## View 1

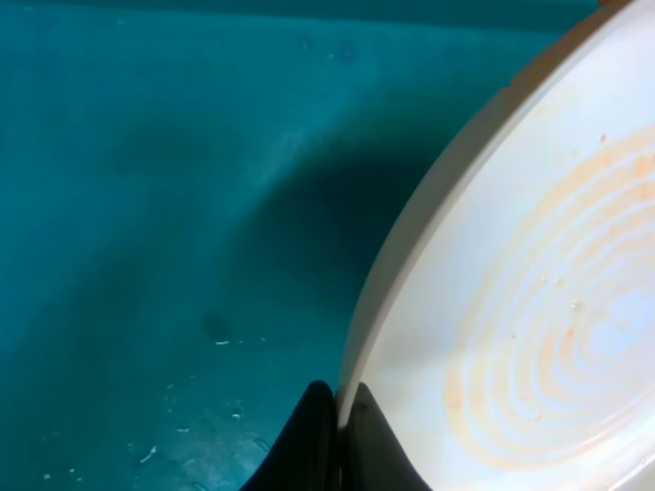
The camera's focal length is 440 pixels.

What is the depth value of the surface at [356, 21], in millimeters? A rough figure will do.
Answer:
190 mm
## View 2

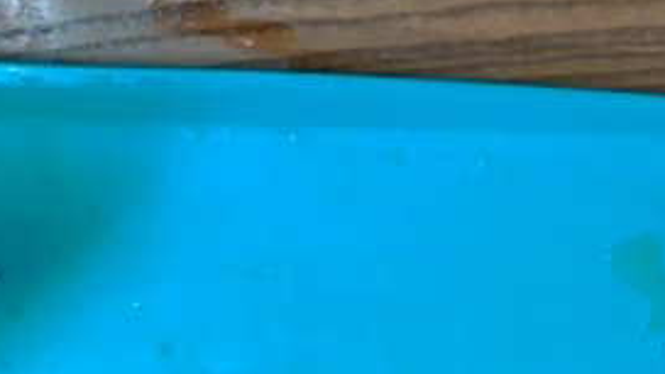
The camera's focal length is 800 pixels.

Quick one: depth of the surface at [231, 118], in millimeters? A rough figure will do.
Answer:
206 mm
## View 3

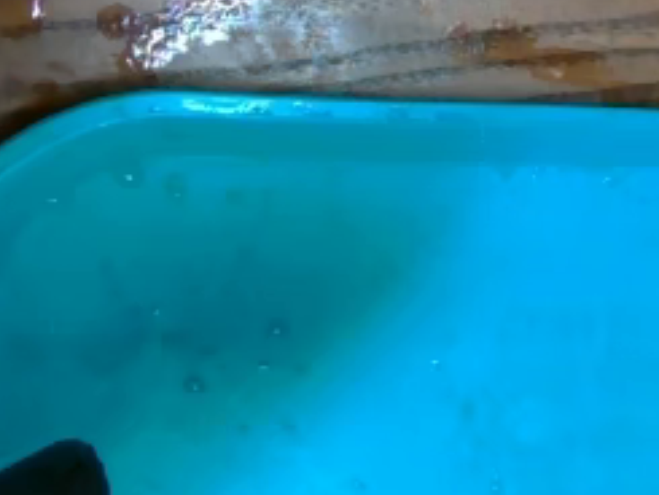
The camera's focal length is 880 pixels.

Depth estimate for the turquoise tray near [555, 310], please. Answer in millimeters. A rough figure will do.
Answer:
216 mm
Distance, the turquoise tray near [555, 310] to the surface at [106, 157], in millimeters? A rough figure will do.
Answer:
110 mm
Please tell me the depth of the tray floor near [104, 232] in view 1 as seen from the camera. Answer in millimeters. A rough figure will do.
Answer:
174 mm
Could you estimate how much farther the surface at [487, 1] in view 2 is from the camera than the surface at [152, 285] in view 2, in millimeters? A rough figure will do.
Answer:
44 mm
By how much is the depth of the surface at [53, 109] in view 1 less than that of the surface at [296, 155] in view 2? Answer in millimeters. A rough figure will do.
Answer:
56 mm
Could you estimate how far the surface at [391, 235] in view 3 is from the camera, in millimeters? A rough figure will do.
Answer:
201 mm
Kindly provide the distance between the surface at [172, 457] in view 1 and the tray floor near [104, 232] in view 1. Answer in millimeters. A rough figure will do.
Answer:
99 mm
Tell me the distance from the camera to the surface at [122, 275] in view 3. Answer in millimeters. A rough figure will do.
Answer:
190 mm
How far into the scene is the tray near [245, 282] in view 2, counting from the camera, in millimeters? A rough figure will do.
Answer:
224 mm
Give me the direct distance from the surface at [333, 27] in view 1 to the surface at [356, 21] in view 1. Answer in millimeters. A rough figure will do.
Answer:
11 mm
